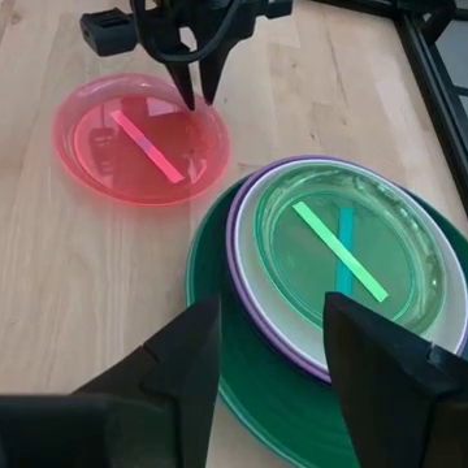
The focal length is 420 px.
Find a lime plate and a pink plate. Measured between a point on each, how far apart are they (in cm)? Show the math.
Lime plate: pixel (345, 247), depth ~ 32.3 cm
Pink plate: pixel (142, 137), depth ~ 38.5 cm
Offset across the image ~ 19.7 cm
Depth offset = 38.5 - 32.3 = 6.2 cm
Distance = sqrt(offset across the image**2 + depth offset**2) = sqrt(19.7**2 + 6.2**2) = 20.7 cm
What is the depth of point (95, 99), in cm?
39.4
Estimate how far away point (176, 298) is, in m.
0.316
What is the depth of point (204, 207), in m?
0.363
